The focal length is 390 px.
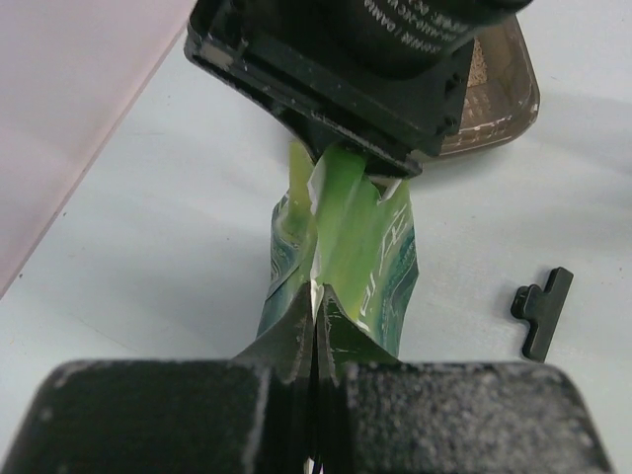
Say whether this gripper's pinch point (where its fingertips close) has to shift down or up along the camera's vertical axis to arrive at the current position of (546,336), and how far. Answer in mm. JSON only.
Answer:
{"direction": "down", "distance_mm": 78}

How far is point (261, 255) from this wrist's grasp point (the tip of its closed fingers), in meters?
0.31

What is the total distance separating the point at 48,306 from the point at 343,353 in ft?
1.67

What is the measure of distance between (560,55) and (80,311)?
2.239 feet

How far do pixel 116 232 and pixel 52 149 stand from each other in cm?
12.9

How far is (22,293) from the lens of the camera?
0.47m

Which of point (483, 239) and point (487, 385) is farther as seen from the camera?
point (483, 239)

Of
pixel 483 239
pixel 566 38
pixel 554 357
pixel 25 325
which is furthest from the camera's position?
pixel 566 38

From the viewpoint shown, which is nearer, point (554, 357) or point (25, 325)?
point (554, 357)

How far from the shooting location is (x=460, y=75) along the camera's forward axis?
0.484 feet

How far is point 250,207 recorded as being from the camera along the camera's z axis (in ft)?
1.56

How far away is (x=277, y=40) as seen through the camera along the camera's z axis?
0.366 ft

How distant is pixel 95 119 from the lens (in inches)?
20.48

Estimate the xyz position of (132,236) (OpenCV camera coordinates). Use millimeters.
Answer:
(-235, -4, 483)

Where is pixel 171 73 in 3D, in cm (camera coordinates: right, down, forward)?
(-21.9, -24.6, 56.7)

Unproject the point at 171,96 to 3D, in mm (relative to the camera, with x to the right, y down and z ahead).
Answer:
(-214, -207, 553)

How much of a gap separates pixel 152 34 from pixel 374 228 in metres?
0.54

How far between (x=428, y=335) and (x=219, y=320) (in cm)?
22.8

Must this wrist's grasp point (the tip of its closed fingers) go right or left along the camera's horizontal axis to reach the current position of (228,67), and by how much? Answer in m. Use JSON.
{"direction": "left", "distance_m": 0.028}

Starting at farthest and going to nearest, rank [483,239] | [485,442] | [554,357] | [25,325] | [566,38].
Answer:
1. [566,38]
2. [25,325]
3. [483,239]
4. [554,357]
5. [485,442]

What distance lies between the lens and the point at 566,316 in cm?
38.9

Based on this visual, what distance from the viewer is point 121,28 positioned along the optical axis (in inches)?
20.04

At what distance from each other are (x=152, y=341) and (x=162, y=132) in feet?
0.93

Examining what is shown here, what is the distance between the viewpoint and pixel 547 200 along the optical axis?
0.43m

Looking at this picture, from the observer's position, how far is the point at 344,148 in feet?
0.56

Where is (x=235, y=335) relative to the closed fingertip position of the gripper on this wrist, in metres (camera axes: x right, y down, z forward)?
(-0.091, 0.088, 0.276)

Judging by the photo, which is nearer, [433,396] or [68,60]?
[433,396]
